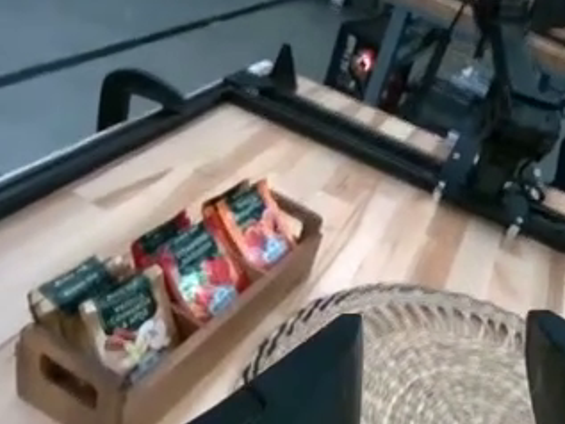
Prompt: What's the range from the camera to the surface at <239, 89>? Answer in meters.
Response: 0.805 m.

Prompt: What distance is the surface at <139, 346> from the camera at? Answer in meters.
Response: 0.376 m.

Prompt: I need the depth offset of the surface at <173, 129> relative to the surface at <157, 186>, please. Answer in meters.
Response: 0.096 m.

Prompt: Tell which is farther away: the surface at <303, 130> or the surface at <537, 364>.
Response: The surface at <303, 130>.

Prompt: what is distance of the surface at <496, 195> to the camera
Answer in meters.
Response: 0.710 m.

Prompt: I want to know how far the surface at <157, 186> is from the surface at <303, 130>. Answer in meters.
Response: 0.239 m.

